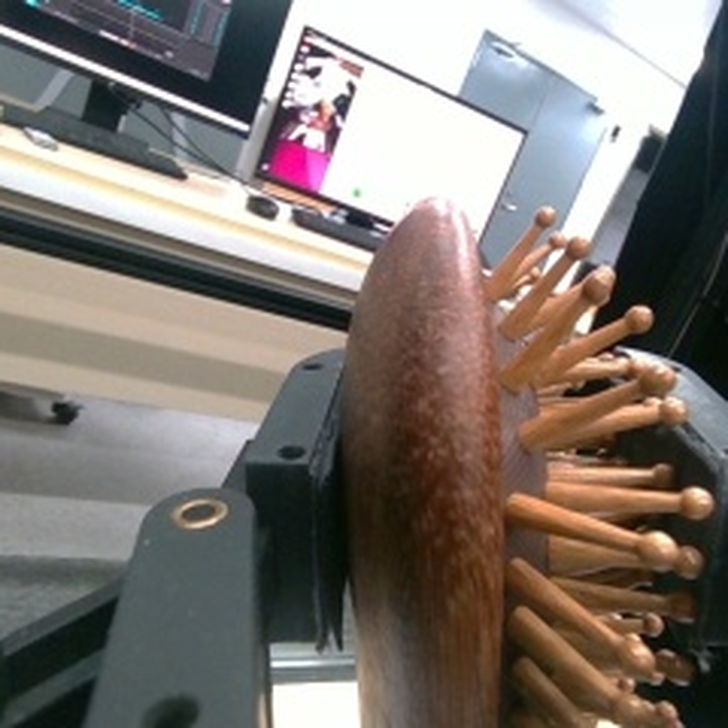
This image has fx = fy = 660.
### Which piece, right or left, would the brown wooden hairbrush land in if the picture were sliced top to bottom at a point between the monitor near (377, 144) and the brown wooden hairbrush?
Right.

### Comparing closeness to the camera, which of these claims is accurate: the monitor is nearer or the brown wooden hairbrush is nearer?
The brown wooden hairbrush is nearer.

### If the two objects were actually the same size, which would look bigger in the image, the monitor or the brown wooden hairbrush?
The brown wooden hairbrush.

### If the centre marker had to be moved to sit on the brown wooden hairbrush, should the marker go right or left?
Right.

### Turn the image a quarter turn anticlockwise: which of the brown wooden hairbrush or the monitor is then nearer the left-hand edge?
The monitor.

